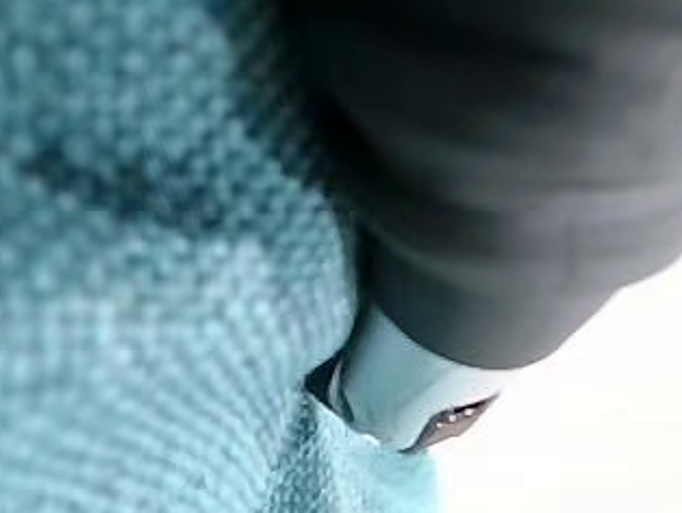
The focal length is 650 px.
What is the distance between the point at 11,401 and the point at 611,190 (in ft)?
0.227

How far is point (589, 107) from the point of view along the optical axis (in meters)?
0.070

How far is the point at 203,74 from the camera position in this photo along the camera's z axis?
0.227 feet

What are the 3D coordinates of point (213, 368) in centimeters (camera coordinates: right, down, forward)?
(-1.6, 1.3, 7.7)

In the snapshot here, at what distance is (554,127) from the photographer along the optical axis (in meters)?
0.071

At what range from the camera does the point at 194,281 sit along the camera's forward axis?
0.255 feet

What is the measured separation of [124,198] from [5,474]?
32mm

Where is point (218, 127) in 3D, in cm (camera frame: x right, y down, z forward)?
(-1.3, -1.4, 7.2)

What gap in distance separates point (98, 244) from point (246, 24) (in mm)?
28

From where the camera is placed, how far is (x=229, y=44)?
7.0 cm

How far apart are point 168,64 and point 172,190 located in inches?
0.51

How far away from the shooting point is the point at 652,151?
7.5cm

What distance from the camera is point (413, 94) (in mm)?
72

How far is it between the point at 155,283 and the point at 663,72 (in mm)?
57

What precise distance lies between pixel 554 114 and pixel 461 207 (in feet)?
0.047

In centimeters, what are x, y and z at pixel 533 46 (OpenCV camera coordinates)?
(1.8, -1.9, 6.6)

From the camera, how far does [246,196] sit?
0.076 meters

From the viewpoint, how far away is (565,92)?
0.068 metres
